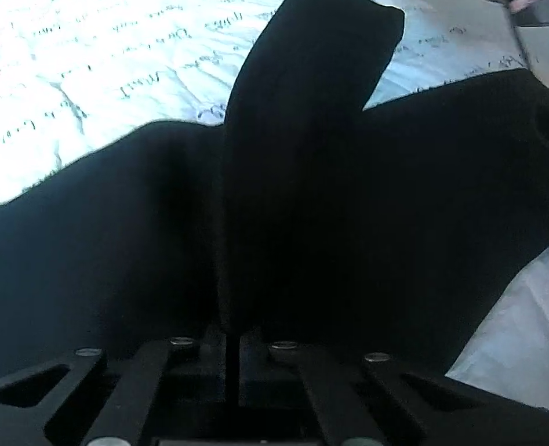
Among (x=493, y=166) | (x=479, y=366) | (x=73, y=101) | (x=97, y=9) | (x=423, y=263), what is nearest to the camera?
(x=479, y=366)

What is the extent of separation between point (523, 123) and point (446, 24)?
21.8 cm

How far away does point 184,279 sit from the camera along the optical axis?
175 millimetres

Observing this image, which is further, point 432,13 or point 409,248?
point 432,13

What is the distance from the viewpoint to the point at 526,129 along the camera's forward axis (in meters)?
0.281

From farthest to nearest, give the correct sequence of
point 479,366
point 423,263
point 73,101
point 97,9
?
point 97,9
point 73,101
point 423,263
point 479,366

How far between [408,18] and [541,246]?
0.336 m

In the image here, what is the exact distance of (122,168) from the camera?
20.5cm

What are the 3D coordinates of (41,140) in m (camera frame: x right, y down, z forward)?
(-0.157, -0.057, 0.259)

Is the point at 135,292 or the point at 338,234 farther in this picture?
the point at 338,234

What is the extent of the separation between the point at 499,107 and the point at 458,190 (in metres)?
0.125

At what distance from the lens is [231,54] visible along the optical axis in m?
0.348

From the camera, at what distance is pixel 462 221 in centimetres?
21.2

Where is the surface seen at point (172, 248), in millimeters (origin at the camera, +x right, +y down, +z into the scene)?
(-44, 11, 183)

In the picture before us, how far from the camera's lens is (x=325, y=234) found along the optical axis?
197mm

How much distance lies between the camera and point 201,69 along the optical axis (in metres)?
0.329

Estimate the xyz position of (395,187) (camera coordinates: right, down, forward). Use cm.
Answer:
(6.4, -1.9, 22.3)

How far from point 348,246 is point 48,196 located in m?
0.150

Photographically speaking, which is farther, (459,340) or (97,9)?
(97,9)

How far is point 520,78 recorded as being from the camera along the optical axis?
342 mm

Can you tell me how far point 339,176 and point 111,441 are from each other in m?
0.185

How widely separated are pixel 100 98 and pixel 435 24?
0.370m

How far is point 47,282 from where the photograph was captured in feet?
0.553
